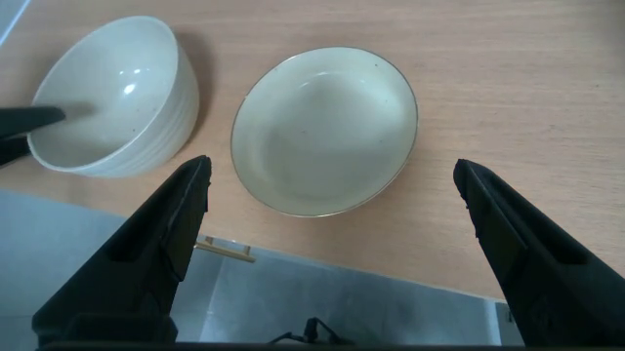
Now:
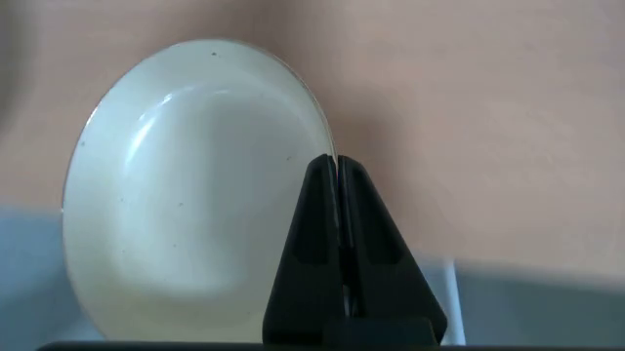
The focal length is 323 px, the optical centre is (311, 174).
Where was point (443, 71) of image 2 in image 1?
[494, 146]
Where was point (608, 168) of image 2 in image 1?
out of view
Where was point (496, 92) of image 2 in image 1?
[542, 166]
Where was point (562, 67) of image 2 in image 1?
[604, 151]
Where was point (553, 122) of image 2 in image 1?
[596, 197]
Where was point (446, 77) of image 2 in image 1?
[497, 151]
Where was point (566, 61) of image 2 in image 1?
[608, 147]
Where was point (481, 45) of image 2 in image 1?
[529, 127]
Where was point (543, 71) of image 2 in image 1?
[586, 153]
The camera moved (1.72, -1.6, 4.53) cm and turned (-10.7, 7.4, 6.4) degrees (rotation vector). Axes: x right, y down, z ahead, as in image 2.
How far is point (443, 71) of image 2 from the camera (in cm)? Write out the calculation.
Same point in image 1: (494, 146)
Lens distortion: small
With the camera's turn undone = (494, 146) rotated by (10.7, -7.4, -6.4) degrees = (441, 69)
Parallax in x = 441 - 443 = -2 px, too small to triangulate
Estimated depth: about 21.1 cm
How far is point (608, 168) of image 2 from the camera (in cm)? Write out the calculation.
Same point in image 1: out of view, so can't triangulate
Estimated depth: about 17.9 cm
